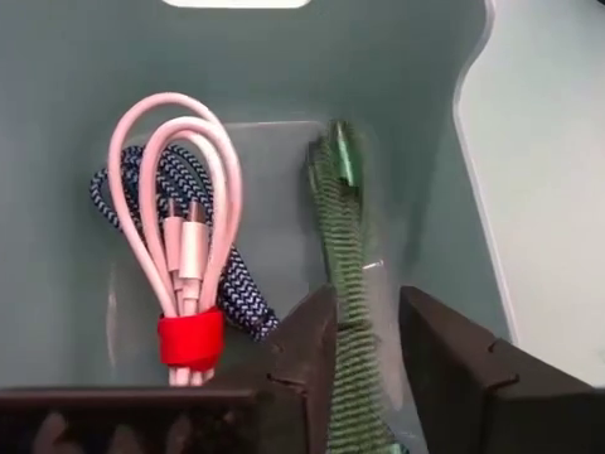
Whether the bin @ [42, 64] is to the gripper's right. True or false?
false
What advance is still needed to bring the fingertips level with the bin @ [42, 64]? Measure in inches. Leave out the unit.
1.4
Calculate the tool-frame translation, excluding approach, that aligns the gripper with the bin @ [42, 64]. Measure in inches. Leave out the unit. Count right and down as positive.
-3.9, -2.4
